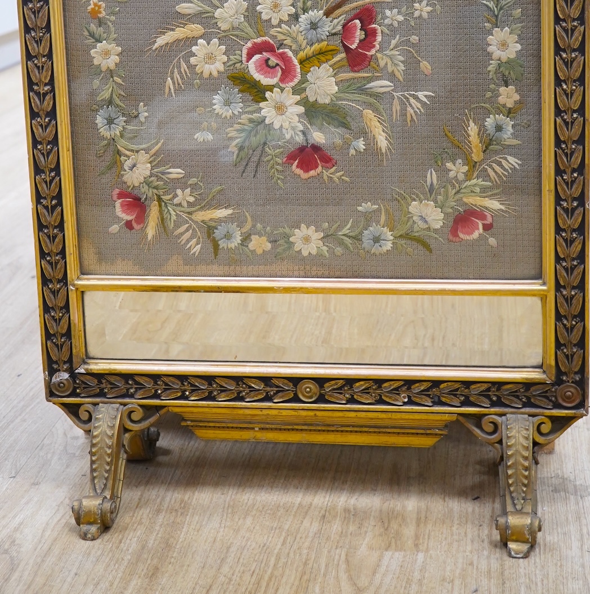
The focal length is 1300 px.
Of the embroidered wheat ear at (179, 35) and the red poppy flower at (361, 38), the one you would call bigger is the red poppy flower.
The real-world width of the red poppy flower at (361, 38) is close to 0.05 meters.
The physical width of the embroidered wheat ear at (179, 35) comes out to 0.02 meters.
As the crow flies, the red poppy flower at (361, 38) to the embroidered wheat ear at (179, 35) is 0.22 meters.
